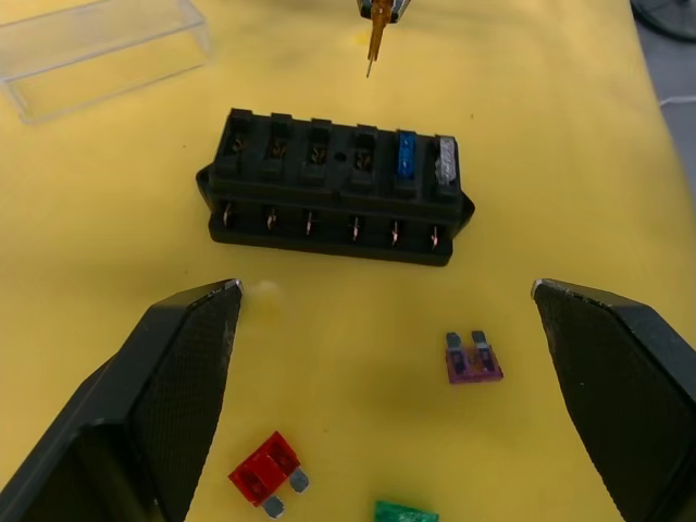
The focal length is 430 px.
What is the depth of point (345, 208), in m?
0.146
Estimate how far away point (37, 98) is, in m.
0.197
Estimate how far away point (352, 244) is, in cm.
15.5
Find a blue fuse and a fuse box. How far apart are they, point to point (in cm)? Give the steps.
Blue fuse: at (407, 138), depth ≈ 15.4 cm
Fuse box: at (318, 185), depth ≈ 14.5 cm
Offset in the image plane ≈ 3.6 cm
Depth offset = 15.4 − 14.5 = 0.9 cm
Straight-line distance = √(offset in the image plane² + depth offset²) = √(3.6² + 0.9²) = 3.7 cm
